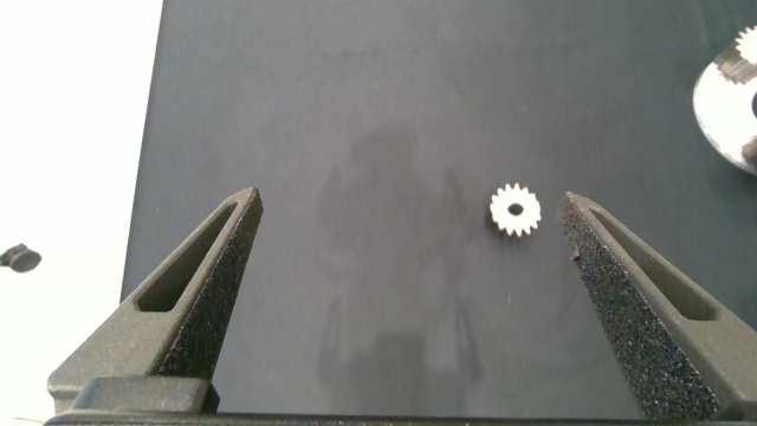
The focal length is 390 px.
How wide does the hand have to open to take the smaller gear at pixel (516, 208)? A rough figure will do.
About 4 centimetres.
